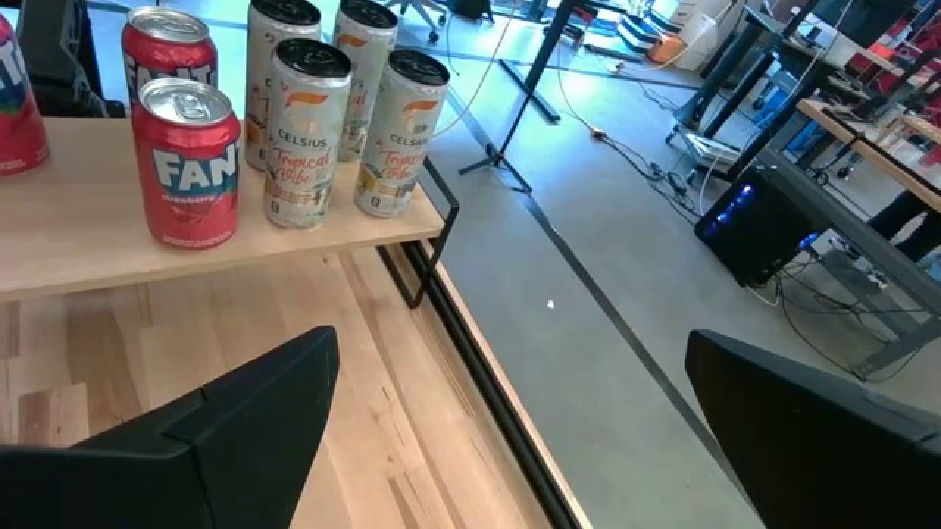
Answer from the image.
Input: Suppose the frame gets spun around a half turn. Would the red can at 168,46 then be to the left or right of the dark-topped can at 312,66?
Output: right
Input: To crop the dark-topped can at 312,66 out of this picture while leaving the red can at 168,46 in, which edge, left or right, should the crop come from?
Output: right
